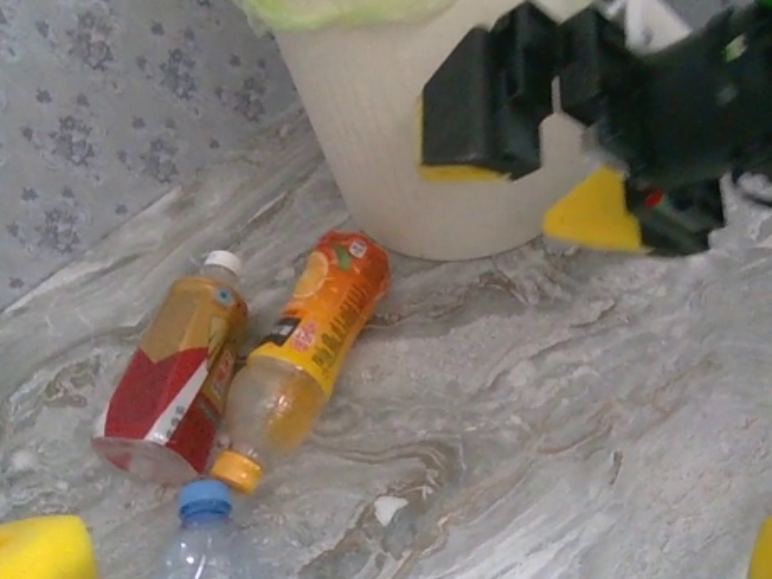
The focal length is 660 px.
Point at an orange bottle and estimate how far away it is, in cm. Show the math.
Position in the image: (280, 393)
Edge pixels: (231, 484), (362, 235)
Size in the image = √((362 − 231)² + (484 − 235)²) = 281 px
Actual size ≈ 20.0 cm
Depth = focal length × actual size / size in the image = 660 × 20.0 / 281 = 47.0 cm
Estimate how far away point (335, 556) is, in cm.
41.5
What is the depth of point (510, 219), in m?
0.518
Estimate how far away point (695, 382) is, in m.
0.447
